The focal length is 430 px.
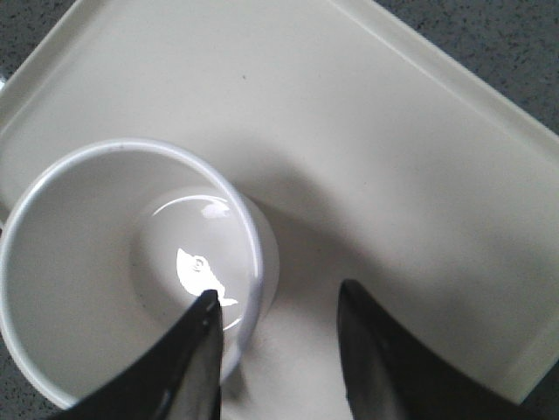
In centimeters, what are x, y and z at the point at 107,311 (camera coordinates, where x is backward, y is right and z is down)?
(-19.3, -7.8, 5.0)

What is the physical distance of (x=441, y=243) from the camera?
20.7cm

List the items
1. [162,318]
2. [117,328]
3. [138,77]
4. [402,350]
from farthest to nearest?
[138,77], [162,318], [117,328], [402,350]

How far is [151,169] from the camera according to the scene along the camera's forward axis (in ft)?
0.575

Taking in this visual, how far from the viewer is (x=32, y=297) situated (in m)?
0.160

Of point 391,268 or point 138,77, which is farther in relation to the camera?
point 138,77

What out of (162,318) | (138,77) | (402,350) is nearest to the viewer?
(402,350)

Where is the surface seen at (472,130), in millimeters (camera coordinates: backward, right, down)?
(-210, 93, -34)

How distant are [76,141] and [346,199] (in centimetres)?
15.2

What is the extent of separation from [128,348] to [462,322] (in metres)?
0.152

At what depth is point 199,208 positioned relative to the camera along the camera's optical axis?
221 millimetres

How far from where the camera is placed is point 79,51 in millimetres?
246

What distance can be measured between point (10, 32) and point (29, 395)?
20.7 cm

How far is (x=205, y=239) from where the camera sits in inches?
8.61

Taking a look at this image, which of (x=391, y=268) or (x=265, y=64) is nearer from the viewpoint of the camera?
(x=391, y=268)

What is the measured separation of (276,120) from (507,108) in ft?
0.371

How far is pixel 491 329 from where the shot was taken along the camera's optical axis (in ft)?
0.658

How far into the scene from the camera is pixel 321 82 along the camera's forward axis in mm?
224

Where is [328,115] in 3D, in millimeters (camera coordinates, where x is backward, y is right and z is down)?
(-222, 24, -44)

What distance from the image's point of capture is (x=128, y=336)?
193 millimetres

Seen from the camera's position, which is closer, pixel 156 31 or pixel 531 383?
pixel 531 383

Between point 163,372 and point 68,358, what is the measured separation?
0.352 ft

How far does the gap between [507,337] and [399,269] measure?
56 millimetres
